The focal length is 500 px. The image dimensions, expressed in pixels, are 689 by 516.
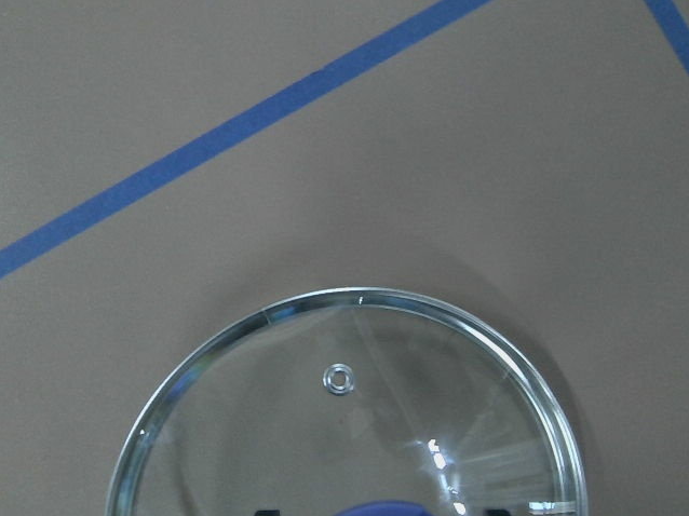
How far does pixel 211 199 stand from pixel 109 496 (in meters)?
0.127

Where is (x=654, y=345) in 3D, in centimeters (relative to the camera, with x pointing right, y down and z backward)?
(12.7, 3.6, -20.4)

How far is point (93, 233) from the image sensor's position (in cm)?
20.7

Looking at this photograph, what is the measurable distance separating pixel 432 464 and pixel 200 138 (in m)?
0.163

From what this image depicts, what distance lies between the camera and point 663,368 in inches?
8.01

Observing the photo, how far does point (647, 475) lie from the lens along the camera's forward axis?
20.3 centimetres

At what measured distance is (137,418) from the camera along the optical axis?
0.204 metres

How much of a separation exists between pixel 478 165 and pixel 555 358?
8.5cm

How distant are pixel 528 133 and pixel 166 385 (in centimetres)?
17.8

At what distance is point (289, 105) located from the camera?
206 mm

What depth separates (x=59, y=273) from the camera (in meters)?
0.207

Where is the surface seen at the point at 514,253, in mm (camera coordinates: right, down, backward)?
(69, -2, -205)

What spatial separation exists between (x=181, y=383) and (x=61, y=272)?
0.069m

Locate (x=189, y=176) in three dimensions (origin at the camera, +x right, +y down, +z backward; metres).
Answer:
(-0.064, -0.034, -0.206)

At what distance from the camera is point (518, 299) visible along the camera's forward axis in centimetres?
20.5

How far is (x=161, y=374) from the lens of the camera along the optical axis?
0.207m

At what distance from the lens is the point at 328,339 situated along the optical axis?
0.202m

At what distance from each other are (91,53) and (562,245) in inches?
8.25
